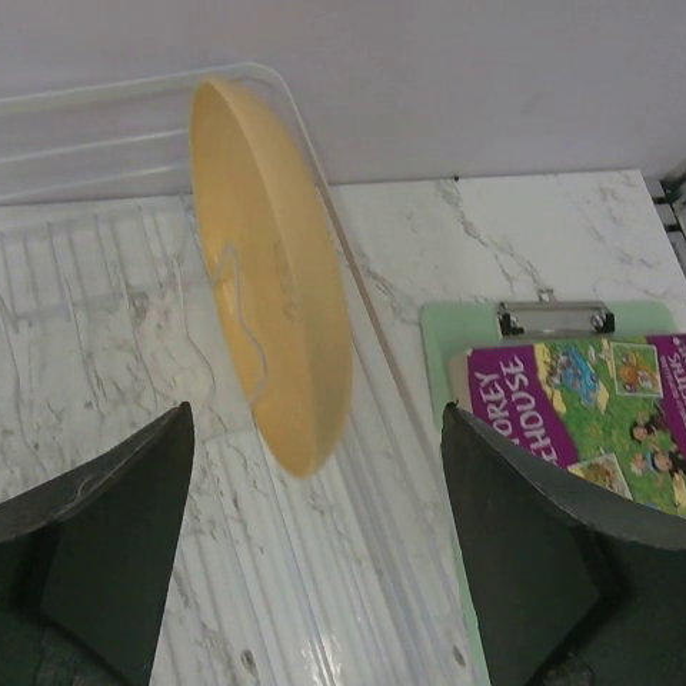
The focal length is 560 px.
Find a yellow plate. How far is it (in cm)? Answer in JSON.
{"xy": [269, 329], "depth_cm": 29.8}
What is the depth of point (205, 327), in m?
0.387
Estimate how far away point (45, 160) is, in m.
0.358
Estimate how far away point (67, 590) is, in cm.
7.7
